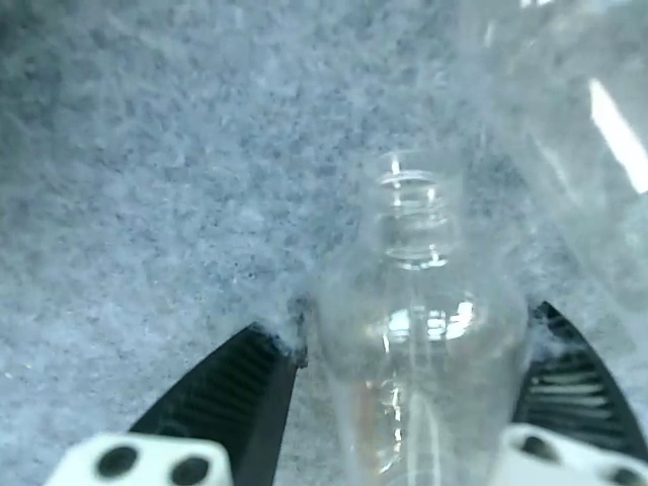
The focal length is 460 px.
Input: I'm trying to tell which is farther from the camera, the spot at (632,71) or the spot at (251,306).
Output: the spot at (251,306)
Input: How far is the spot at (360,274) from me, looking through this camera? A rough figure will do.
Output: 11 cm
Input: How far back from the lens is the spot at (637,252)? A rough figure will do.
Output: 11 cm
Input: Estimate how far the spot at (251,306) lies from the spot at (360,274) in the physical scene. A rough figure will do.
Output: 3 cm
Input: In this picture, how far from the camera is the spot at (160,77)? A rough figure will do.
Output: 9 cm
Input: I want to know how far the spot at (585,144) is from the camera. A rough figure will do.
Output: 9 cm
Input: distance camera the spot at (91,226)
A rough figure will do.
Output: 11 cm
